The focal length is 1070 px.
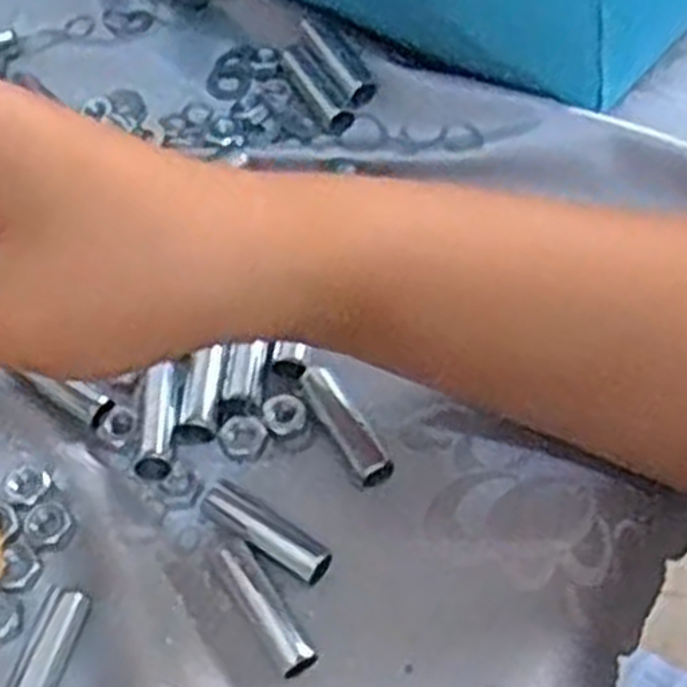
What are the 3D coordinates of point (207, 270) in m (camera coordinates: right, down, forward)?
(-0.030, -0.016, 0.232)

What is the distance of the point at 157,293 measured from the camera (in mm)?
229

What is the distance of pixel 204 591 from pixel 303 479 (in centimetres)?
4.5

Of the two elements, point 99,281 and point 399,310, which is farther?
point 399,310

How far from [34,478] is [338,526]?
90 millimetres

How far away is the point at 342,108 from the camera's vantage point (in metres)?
0.385

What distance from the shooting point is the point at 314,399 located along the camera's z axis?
1.044ft

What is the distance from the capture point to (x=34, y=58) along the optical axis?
41.3 centimetres

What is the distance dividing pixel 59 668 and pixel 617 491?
0.531 ft

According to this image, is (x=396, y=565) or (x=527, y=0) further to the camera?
(x=527, y=0)

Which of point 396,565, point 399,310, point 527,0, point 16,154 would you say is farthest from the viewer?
point 527,0

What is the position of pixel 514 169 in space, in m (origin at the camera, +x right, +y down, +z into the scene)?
(0.057, -0.058, 0.367)

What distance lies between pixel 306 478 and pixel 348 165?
11.8cm

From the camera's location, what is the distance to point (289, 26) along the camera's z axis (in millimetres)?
411

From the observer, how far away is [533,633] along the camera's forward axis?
28.3 cm

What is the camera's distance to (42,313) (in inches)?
8.88

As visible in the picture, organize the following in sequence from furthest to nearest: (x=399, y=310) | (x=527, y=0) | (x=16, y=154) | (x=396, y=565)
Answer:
1. (x=527, y=0)
2. (x=396, y=565)
3. (x=399, y=310)
4. (x=16, y=154)

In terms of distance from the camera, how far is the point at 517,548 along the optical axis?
0.298m

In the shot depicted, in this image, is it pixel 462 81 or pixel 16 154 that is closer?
pixel 16 154

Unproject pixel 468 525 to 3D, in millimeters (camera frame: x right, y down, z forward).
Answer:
(35, 51, 302)

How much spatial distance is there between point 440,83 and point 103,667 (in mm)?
233

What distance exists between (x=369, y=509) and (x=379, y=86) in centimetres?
16.4

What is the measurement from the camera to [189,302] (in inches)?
9.15
